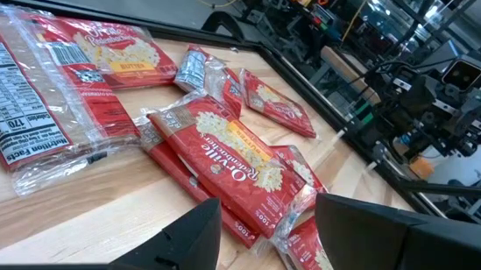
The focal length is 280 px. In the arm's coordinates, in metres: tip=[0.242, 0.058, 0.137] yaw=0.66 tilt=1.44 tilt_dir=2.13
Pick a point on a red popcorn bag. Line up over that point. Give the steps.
Red popcorn bag: at (204, 73)
Spot straight below the gripper: below the picture
Offset right in the picture ~ -0.038 m
Offset up in the picture ~ 0.339 m
Picture right, in the arm's axes = (cos(yaw), sin(yaw)) = (cos(0.66), sin(0.66)) = (0.790, 0.613)
Picture up, in the arm's axes = (-sin(yaw), cos(yaw)) = (-0.613, 0.790)
Move = offset right * picture right + offset up * picture up = -0.038 * (0.790, 0.613) + 0.339 * (-0.613, 0.790) = (-0.238, 0.245) m
Goal = tip + move = (0.242, 0.058) + (-0.238, 0.245) = (0.004, 0.303) m
Length of the move = sqrt((-0.238)**2 + 0.245**2) = 0.342 m
Lined up already (within 0.02 m)? 0.342 >= 0.02, so no
